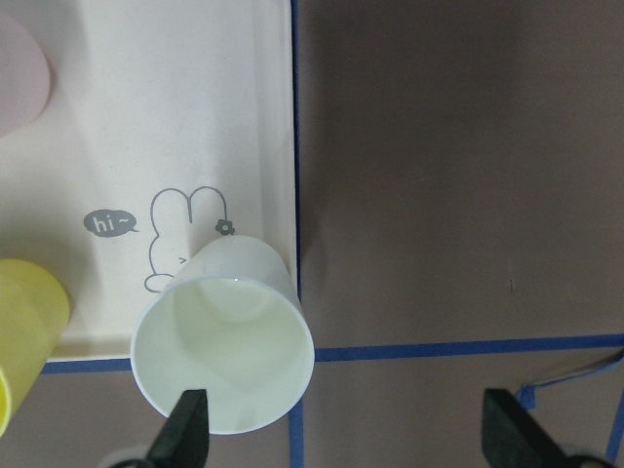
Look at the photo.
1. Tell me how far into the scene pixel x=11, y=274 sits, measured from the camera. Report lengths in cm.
23.1 cm
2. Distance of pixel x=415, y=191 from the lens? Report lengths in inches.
10.4 in
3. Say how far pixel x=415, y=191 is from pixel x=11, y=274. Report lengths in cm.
22.1 cm
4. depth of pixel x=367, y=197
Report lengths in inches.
10.3 in
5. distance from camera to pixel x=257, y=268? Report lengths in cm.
20.0 cm
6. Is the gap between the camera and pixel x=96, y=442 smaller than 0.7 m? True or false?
True
